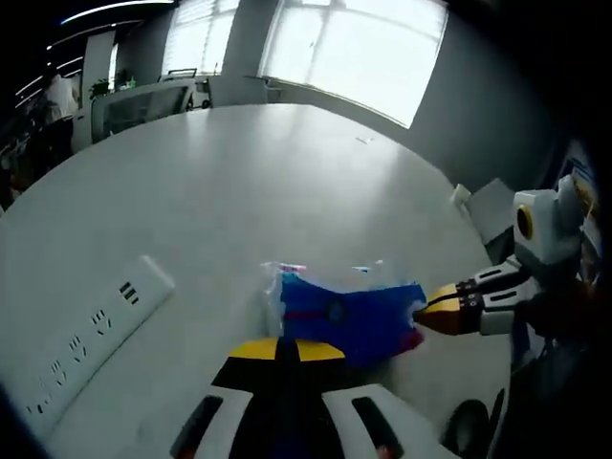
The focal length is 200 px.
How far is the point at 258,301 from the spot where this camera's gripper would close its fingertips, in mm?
62

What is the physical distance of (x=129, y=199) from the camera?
223mm

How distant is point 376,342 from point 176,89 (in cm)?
93.0

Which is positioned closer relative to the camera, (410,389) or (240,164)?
(410,389)

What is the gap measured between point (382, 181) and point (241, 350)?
466 mm

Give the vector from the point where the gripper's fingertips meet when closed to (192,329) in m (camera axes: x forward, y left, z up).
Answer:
(0.021, 0.084, -0.022)

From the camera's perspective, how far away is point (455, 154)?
1.312 meters

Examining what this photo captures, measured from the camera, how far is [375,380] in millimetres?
145

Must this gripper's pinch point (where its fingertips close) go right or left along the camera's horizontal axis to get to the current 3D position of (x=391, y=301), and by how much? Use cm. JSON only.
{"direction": "right", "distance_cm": 7.3}

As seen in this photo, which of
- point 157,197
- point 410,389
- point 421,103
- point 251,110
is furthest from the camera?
point 421,103

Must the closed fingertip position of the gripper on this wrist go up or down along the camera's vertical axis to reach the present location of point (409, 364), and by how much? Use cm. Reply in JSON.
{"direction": "down", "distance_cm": 7.6}

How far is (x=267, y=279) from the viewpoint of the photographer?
19.6 centimetres

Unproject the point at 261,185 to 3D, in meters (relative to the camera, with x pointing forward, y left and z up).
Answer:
(0.303, 0.052, 0.089)

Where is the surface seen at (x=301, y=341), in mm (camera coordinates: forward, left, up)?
(108, -4, -56)

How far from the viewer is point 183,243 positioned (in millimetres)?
200

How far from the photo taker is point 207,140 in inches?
15.56

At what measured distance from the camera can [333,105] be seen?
68.70 inches

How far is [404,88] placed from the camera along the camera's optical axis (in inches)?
49.41

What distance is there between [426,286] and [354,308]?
0.609 ft

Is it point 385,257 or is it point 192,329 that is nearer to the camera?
point 192,329

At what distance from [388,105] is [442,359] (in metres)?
2.081

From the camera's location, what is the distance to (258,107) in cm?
74.5

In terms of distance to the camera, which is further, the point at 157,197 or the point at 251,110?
the point at 251,110

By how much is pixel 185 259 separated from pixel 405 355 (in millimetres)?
252

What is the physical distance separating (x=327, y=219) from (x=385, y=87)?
197.8 cm

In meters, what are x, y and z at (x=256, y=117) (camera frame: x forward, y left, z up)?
(0.604, 0.135, 0.444)

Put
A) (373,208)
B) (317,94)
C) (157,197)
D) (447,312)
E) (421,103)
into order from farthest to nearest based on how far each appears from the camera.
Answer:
(317,94) > (421,103) > (373,208) > (157,197) > (447,312)
